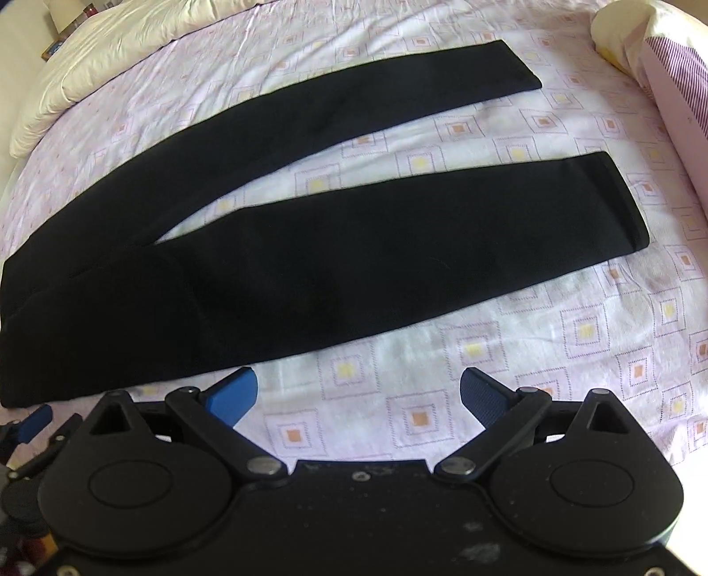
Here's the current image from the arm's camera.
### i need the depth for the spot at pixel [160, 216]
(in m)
0.271 metres

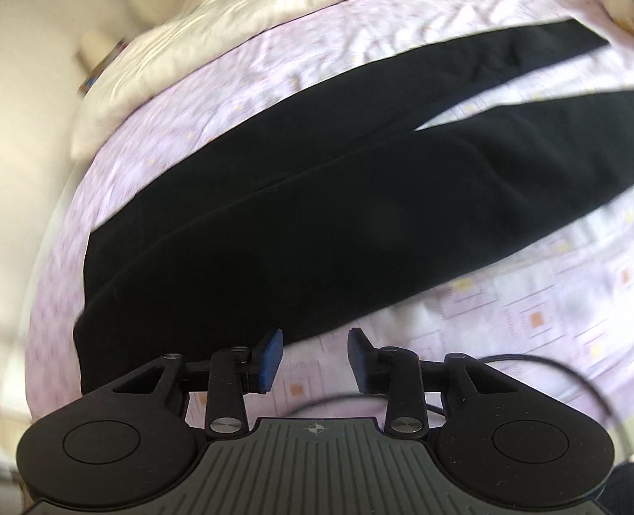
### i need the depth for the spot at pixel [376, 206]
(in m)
0.210 metres

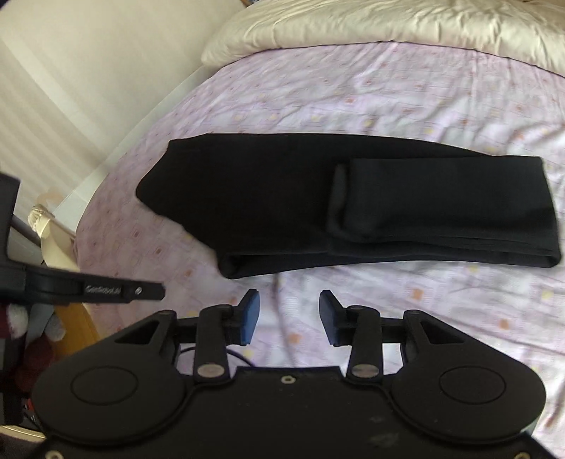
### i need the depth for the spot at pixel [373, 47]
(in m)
0.473 metres

